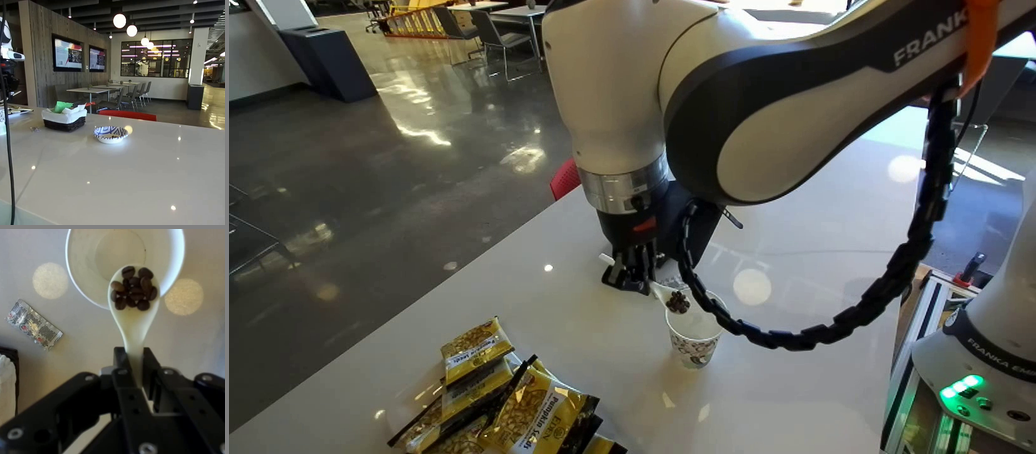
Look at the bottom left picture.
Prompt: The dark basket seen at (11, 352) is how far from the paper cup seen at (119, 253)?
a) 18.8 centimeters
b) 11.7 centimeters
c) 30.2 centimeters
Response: a) 18.8 centimeters

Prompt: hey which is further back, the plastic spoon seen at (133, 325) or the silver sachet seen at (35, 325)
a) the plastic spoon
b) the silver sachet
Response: b) the silver sachet

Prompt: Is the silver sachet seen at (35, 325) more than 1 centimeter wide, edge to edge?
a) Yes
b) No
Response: a) Yes

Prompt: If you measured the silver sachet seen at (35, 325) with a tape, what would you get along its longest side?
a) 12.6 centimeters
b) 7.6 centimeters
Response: b) 7.6 centimeters

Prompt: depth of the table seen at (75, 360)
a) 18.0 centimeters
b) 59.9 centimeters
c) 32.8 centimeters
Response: c) 32.8 centimeters

